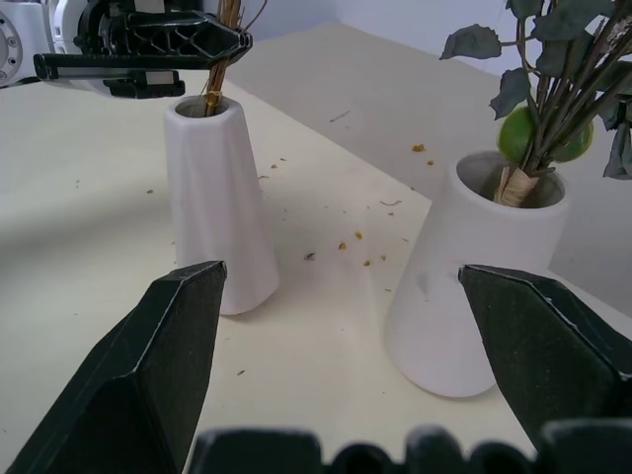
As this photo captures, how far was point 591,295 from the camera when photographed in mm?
323

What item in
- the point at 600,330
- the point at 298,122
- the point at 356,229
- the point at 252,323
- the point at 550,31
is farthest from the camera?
the point at 298,122

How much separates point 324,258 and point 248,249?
0.102 meters

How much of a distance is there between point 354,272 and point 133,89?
0.215 m

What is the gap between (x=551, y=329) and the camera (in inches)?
2.73

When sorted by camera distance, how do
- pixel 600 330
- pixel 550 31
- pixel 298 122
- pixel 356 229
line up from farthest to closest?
pixel 298 122
pixel 356 229
pixel 550 31
pixel 600 330

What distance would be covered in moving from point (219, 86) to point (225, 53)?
0.077 feet

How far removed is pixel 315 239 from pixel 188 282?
0.288m

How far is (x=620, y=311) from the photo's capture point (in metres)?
0.314

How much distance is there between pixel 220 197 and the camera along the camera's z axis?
23.4 cm

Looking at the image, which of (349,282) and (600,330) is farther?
(349,282)

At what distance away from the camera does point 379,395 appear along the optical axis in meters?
0.255

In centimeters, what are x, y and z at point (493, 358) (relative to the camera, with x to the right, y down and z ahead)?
(4.1, 2.8, 8.8)

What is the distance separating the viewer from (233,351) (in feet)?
0.909

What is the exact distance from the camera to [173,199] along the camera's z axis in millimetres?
242

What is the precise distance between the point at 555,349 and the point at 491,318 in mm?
21

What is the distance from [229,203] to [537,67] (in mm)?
172

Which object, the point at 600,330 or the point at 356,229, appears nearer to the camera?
the point at 600,330

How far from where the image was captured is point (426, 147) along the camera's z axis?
50.0 cm

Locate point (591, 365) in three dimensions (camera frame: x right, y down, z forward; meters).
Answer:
(0.045, 0.021, 0.061)

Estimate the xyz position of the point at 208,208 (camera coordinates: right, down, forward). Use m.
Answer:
(-0.062, -0.017, 0.236)

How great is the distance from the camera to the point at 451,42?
0.508ft

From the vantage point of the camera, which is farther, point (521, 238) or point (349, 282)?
point (349, 282)
